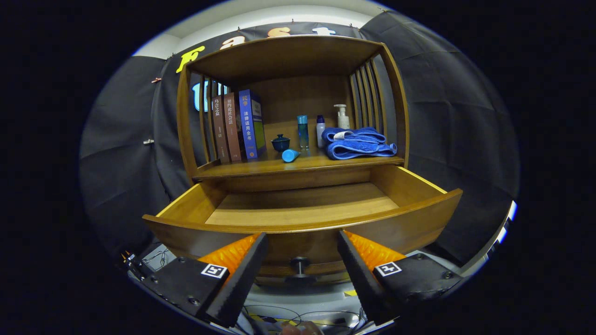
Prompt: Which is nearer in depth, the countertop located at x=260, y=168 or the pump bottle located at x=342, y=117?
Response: countertop

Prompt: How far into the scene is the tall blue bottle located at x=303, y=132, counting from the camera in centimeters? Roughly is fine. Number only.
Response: 56

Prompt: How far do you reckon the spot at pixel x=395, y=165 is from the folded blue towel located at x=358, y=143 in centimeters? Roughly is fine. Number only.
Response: 12

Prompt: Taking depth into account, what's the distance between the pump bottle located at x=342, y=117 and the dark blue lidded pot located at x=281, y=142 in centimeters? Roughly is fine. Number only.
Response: 26

